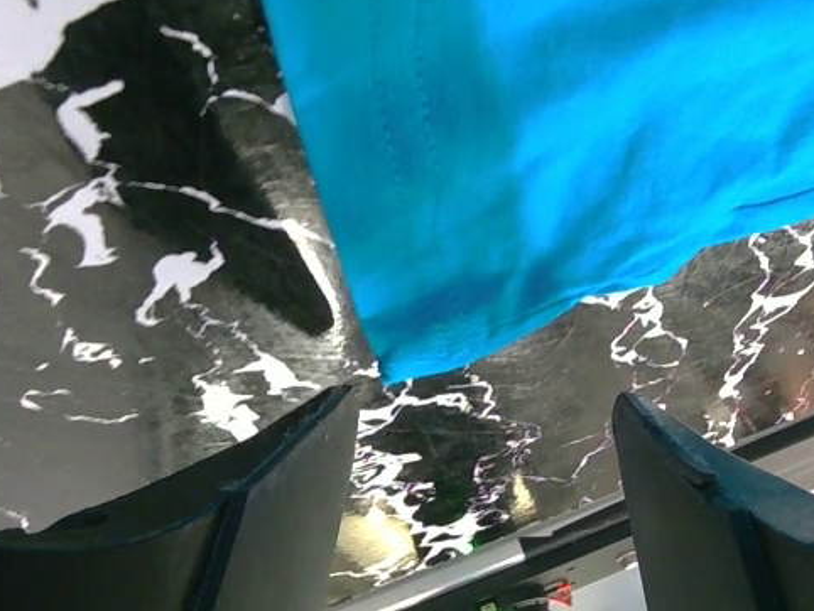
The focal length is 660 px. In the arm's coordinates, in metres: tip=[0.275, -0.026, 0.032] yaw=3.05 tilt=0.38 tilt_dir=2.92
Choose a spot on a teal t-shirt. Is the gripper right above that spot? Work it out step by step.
Teal t-shirt: at (551, 102)
Spot straight below the gripper: (465, 364)
Offset right in the image: about 0.020 m
Offset up in the image: about 0.062 m
Image right, in the arm's axes = (cos(yaw), sin(yaw)) = (cos(3.05), sin(3.05)) = (-0.996, 0.091)
Image up, in the arm's axes = (-sin(yaw), cos(yaw)) = (-0.091, -0.996)
Move = offset right * image right + offset up * image up = 0.020 * (-0.996, 0.091) + 0.062 * (-0.091, -0.996) = (-0.026, -0.060) m
Goal = tip + move = (0.275, -0.026) + (-0.026, -0.060) = (0.249, -0.086) m
Length of the move = sqrt((-0.026)^2 + (-0.060)^2) = 0.065 m
Lined up (within 0.02 m)? 0.065 >= 0.02, so no
